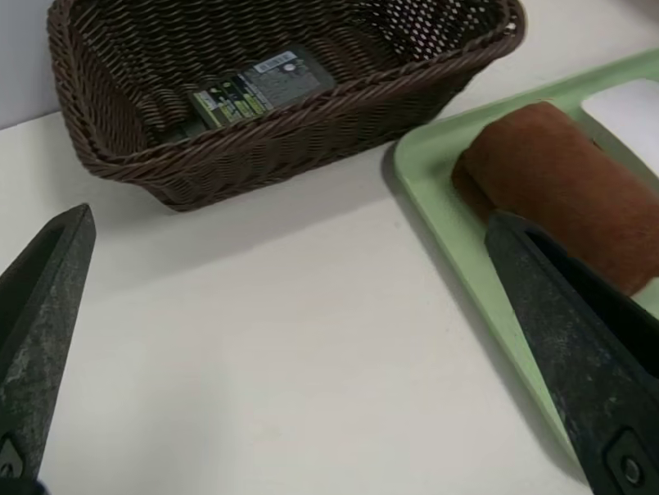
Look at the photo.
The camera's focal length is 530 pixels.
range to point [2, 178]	418 millimetres
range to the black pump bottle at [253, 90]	392 millimetres
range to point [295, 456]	308 millimetres
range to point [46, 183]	414 millimetres
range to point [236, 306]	356 millimetres
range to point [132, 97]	432 millimetres
